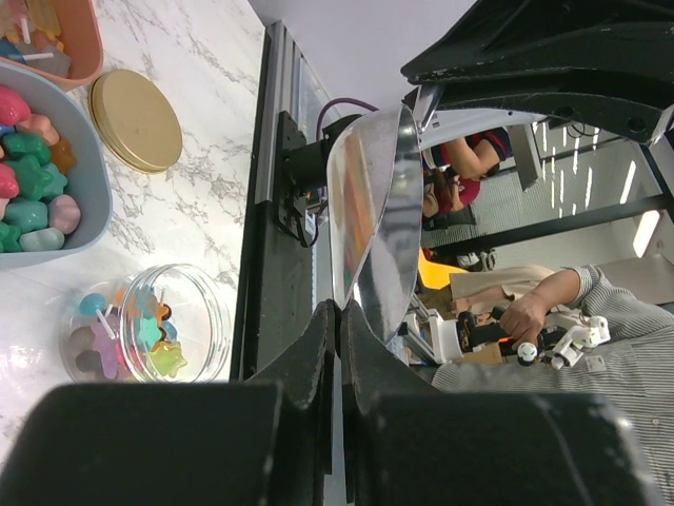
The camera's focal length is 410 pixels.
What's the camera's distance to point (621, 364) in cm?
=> 90.4cm
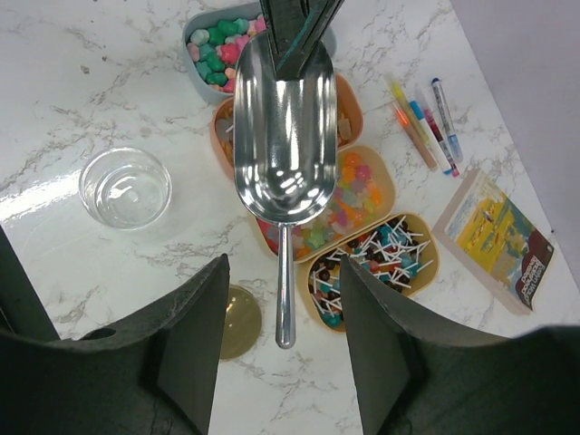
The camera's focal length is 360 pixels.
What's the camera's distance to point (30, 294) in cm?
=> 35.6cm
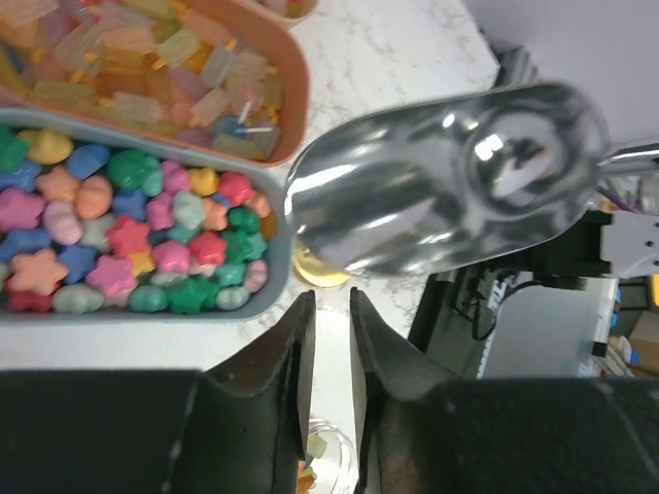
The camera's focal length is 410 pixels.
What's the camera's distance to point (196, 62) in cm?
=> 26.5cm
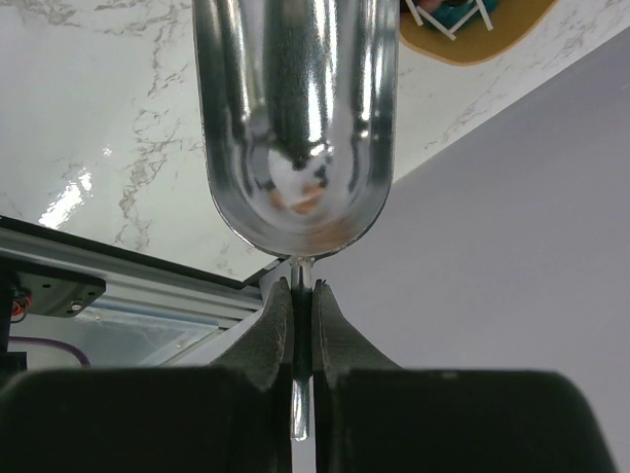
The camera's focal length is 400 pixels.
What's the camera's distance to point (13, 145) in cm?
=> 24.0cm
